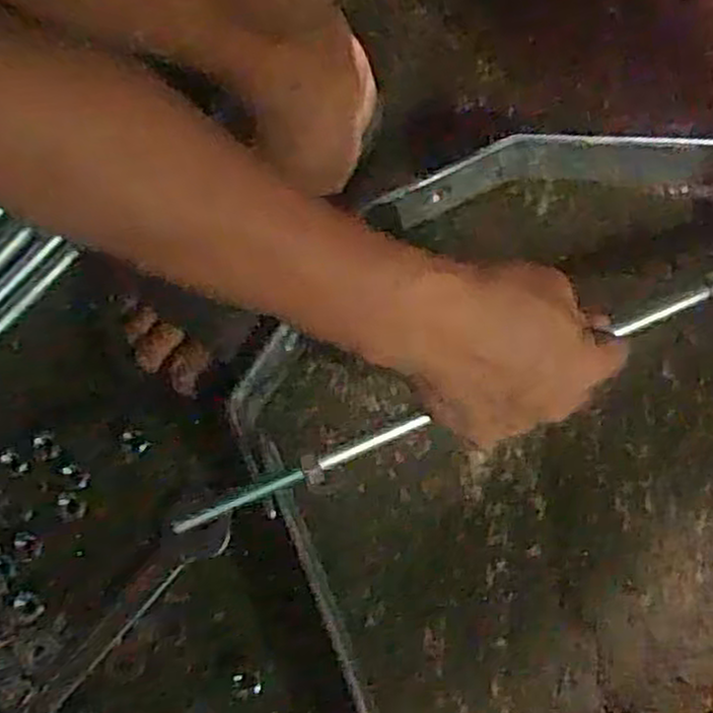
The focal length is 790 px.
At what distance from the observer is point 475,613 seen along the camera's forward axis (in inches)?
18.66

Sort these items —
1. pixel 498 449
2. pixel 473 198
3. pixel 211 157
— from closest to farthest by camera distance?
pixel 211 157
pixel 498 449
pixel 473 198

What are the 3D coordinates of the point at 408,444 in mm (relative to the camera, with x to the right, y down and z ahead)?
(34, 59, 513)

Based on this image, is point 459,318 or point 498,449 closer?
point 459,318

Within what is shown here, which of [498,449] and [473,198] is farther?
[473,198]

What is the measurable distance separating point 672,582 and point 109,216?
1.223 ft

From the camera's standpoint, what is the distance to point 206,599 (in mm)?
496

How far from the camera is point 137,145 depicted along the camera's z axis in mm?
351

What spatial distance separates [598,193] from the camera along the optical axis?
1.826ft

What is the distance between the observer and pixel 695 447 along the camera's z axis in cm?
48.8

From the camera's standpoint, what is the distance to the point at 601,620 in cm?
46.0

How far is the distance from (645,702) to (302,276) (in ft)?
1.052

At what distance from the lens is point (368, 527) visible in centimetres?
49.8

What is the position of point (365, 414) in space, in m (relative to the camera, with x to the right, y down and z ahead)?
(0.007, 0.040, 0.530)

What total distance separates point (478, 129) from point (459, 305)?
0.272m

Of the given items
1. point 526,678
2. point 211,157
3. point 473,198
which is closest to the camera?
point 211,157

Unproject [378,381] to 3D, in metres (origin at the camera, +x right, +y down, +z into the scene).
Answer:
(0.016, 0.019, 0.535)

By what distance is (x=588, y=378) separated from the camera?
1.334 feet

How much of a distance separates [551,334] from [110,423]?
31.1cm

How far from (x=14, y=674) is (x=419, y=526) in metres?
0.268

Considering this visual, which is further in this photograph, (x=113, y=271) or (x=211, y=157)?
(x=113, y=271)

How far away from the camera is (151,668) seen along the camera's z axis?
48.4 centimetres

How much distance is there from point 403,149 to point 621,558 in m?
0.330
